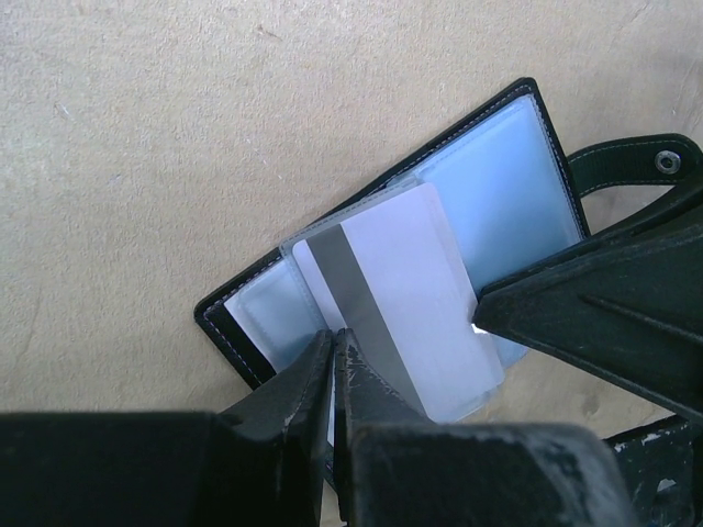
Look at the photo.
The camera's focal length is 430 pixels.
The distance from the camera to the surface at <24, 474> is 3 cm.
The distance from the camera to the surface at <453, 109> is 16 cm.
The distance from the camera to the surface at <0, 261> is 11 cm.
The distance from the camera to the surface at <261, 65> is 13 cm.
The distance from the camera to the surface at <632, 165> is 17 cm.
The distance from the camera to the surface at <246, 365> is 14 cm.
